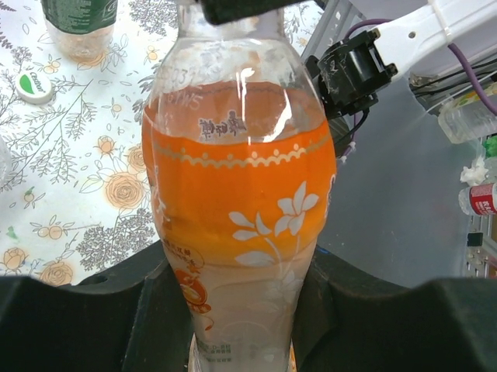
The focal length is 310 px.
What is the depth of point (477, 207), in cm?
60.6
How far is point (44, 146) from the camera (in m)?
0.307
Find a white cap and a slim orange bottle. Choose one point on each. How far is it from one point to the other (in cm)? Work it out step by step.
White cap: pixel (35, 88), depth ≈ 30.2 cm
Slim orange bottle: pixel (238, 154), depth ≈ 6.7 cm
Difference across the image ≈ 22.7 cm
Depth difference = 30.2 - 6.7 = 23.5 cm
Total distance = √(difference across the image² + depth difference²) = √(22.7² + 23.5²) = 32.7 cm
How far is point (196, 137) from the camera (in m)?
0.069
